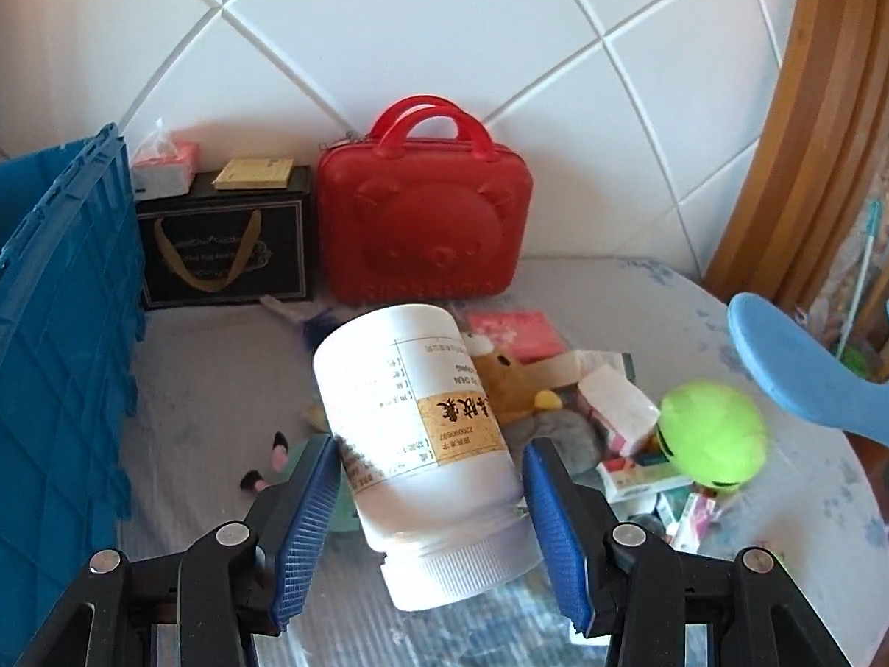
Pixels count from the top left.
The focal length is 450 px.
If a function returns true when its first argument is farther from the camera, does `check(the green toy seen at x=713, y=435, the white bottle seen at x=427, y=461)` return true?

yes

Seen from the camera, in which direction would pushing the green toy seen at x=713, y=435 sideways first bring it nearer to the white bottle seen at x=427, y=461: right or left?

left

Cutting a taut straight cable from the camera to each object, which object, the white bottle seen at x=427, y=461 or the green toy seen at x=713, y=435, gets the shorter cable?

the white bottle

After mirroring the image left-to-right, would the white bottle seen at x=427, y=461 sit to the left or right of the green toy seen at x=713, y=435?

right

